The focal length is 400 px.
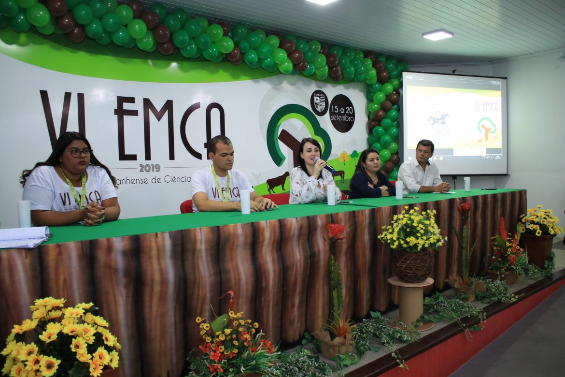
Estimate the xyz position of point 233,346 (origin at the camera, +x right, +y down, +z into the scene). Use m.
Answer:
(-0.20, 0.64, 1.61)

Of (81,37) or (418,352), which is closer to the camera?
(418,352)

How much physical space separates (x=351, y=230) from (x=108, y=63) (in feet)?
9.40

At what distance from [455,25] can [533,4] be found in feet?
2.63

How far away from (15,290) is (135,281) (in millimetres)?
382

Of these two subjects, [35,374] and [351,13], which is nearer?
[35,374]

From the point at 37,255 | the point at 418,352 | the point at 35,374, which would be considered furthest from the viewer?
the point at 418,352

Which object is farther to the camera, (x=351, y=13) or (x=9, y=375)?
(x=351, y=13)

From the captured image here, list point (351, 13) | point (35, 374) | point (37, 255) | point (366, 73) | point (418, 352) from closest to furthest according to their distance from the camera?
point (35, 374), point (37, 255), point (418, 352), point (351, 13), point (366, 73)

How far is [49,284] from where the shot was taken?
1.36 m

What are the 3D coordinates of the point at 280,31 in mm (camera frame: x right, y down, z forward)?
(-20, -1830, 4664)

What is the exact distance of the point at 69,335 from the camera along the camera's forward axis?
46.4 inches

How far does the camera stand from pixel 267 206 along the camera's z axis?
240 centimetres

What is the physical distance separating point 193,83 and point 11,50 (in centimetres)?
160

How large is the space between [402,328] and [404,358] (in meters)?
0.32

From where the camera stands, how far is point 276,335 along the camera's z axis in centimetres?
195

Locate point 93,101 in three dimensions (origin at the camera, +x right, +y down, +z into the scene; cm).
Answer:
(-174, -80, 367)

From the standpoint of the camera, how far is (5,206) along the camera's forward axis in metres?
3.31

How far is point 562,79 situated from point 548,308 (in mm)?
4176

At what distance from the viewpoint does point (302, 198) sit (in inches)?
113

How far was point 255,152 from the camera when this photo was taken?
189 inches

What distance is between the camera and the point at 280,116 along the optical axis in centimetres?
498

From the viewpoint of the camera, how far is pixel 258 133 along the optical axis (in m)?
4.80
